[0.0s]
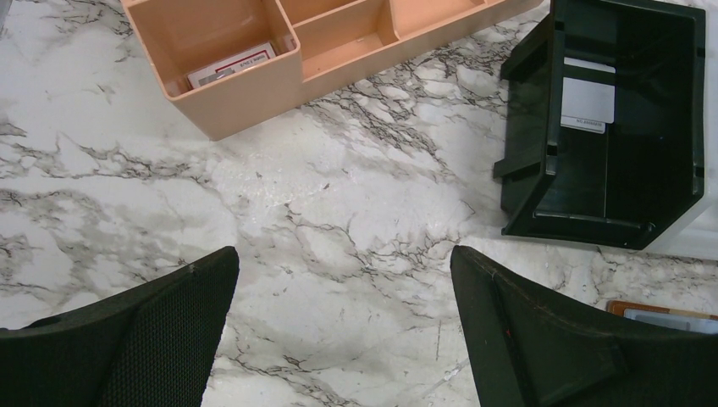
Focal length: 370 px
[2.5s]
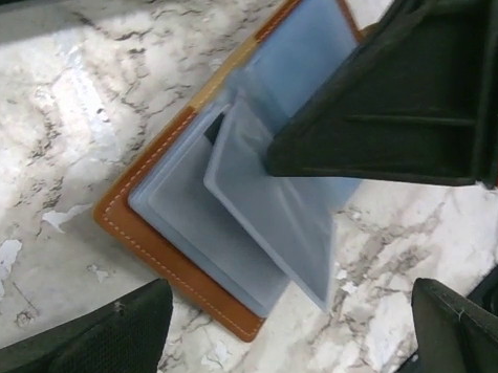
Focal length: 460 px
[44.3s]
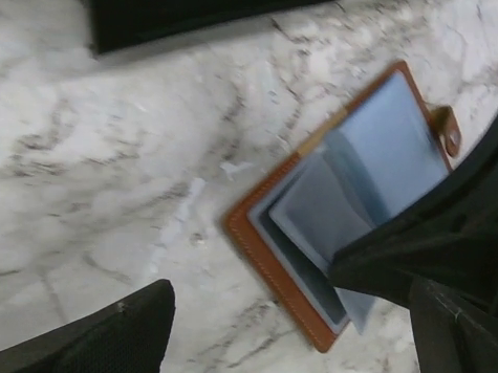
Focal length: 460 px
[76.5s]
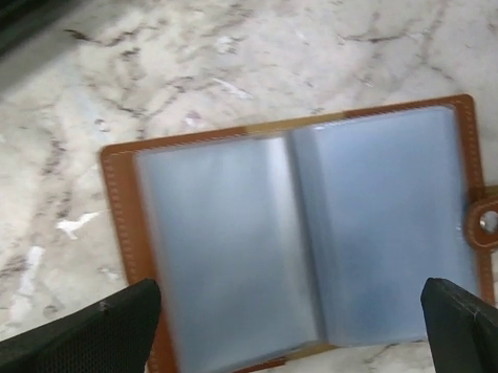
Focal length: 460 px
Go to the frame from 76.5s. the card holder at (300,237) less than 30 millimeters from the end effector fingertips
No
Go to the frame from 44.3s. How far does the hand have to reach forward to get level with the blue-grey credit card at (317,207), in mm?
92 millimeters
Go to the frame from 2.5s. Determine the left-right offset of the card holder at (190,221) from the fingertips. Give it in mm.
Left: 40 millimeters
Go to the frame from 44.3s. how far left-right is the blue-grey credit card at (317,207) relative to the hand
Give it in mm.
Right: 10 millimeters
